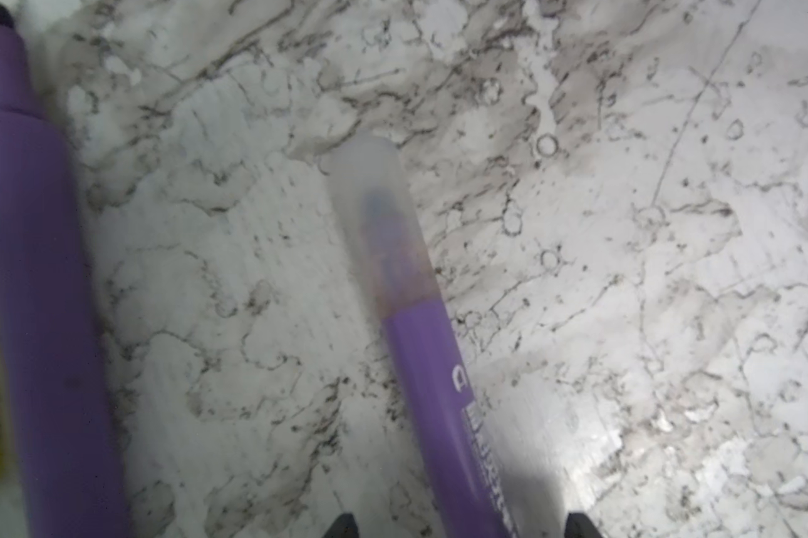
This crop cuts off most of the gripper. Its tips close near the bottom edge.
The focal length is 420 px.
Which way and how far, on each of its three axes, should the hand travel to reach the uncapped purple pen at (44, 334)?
3.4 inches left, then 1.6 inches up, then 0.5 inches forward

